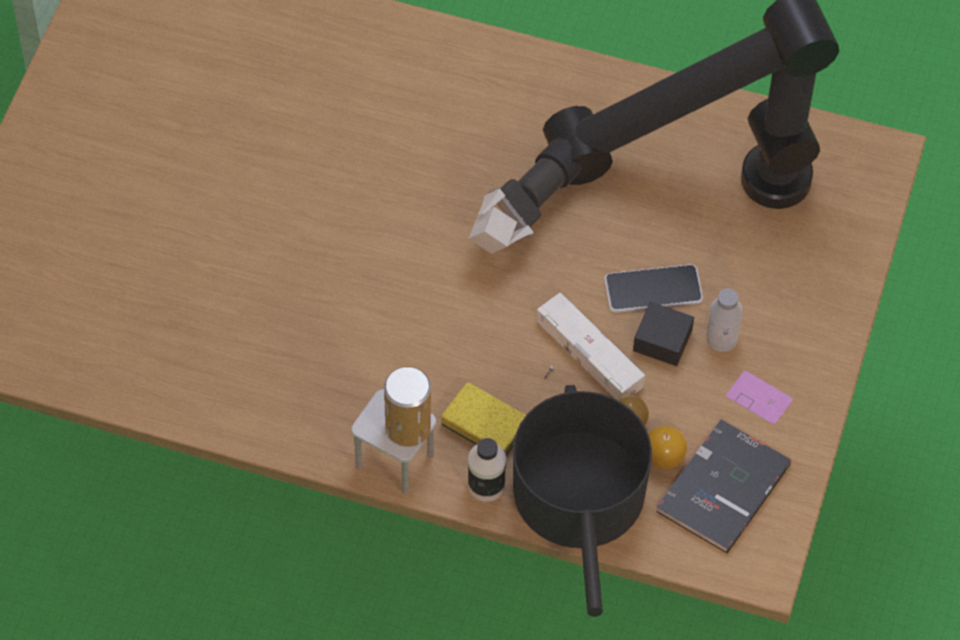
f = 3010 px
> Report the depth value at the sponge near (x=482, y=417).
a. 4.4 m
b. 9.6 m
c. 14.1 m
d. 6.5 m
a.
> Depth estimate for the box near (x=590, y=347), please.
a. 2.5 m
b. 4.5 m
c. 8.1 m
b.
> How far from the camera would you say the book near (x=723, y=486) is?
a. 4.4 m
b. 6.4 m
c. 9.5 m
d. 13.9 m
a.
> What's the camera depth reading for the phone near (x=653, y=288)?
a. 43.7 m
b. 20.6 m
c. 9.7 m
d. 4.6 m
d.
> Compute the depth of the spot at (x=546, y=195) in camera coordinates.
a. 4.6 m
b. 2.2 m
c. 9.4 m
a.
